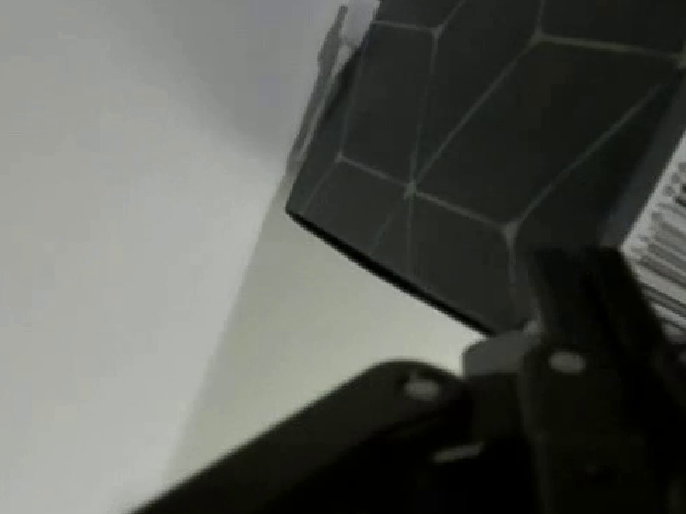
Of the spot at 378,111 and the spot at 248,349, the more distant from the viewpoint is the spot at 248,349.
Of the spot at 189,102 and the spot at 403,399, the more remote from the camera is the spot at 189,102.
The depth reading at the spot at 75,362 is 28.8 centimetres.
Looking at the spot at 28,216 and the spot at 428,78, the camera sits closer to the spot at 428,78.
